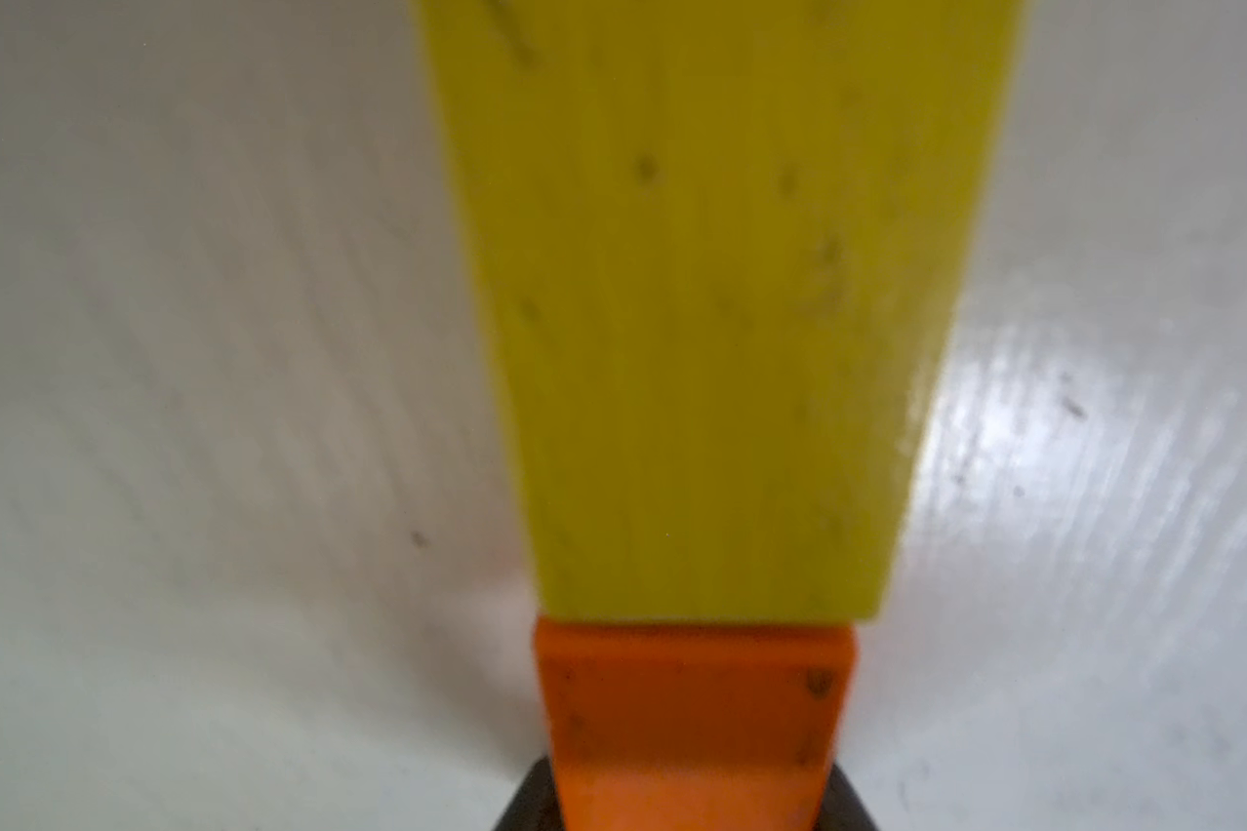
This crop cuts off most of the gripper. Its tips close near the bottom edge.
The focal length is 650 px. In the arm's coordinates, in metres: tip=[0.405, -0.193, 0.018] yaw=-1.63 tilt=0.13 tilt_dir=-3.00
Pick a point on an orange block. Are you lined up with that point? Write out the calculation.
Orange block: at (694, 715)
Spot straight below the gripper: (686, 795)
Offset right in the image: about 0.001 m
Offset up in the image: about 0.036 m
Image right, in the arm's axes = (cos(yaw), sin(yaw)) = (cos(-1.63), sin(-1.63)) = (-0.059, -0.998)
Image up, in the arm's axes = (-sin(yaw), cos(yaw)) = (0.998, -0.059)
Move = offset right * image right + offset up * image up = 0.001 * (-0.059, -0.998) + 0.036 * (0.998, -0.059) = (0.036, -0.003) m
Target = tip + move = (0.405, -0.193) + (0.036, -0.003) = (0.441, -0.196) m
Distance to move = sqrt(0.036^2 + (-0.003)^2) = 0.036 m
Lined up (within 0.02 m)? 0.036 >= 0.02, so no
